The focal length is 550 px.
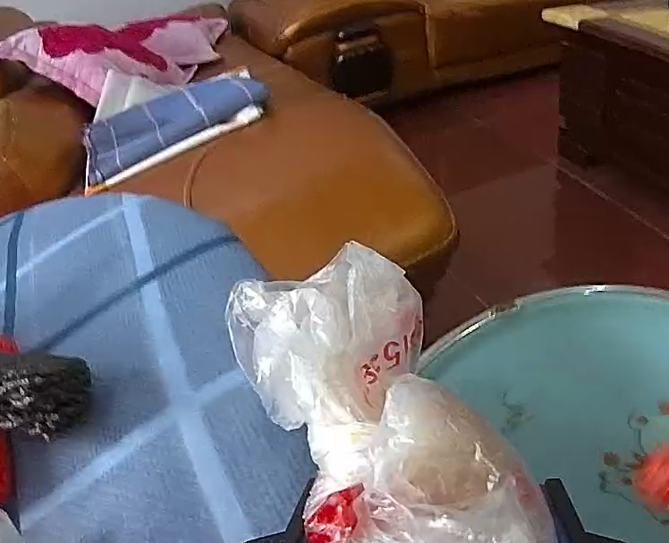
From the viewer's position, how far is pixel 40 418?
21.2 centimetres

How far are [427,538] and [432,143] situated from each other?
1.690 meters

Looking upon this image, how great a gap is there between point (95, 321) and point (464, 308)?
0.931 meters

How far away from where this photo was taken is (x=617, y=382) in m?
0.262

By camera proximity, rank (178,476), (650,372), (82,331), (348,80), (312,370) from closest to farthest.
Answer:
1. (312,370)
2. (178,476)
3. (650,372)
4. (82,331)
5. (348,80)

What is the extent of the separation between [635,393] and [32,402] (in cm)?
29.9

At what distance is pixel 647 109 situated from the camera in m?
1.102

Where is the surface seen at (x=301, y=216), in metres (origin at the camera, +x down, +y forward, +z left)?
(-0.081, 0.813, 0.049)

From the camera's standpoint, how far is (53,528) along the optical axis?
195mm

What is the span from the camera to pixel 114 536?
0.181 metres

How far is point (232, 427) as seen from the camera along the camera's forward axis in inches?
8.09

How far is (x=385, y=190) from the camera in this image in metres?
0.835

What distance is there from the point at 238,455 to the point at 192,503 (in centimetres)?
2.5

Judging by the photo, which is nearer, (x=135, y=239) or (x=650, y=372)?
(x=650, y=372)

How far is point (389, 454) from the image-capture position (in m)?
0.099

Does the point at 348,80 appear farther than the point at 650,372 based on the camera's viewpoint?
Yes

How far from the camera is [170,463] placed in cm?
19.9

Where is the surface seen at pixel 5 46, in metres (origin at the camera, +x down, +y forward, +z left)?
(-0.584, 1.123, 0.838)

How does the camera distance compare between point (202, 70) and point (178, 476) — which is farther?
point (202, 70)

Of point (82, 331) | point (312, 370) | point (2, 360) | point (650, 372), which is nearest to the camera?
point (312, 370)

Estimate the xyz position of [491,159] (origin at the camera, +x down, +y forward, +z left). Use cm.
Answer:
(-33.7, 155.9, -44.8)

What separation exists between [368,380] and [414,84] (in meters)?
1.860

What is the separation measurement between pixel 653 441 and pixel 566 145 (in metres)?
1.348
